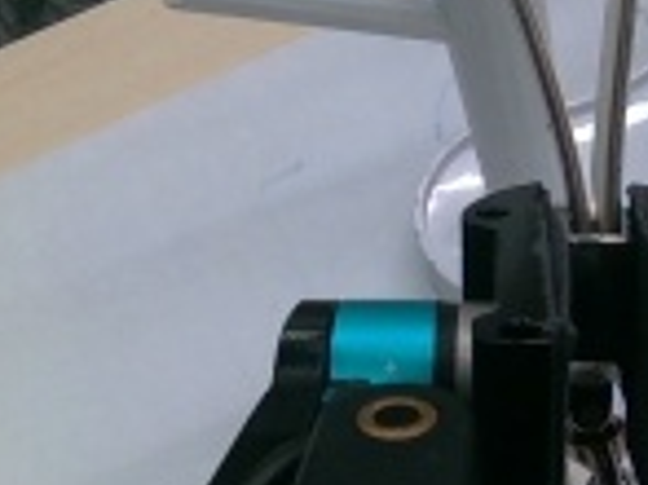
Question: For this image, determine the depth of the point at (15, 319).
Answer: 27.1 cm

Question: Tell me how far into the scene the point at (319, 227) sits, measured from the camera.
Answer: 26.0 cm

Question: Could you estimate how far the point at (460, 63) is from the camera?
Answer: 18.0 cm

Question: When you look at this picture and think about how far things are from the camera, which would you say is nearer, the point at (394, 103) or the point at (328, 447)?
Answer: the point at (328, 447)

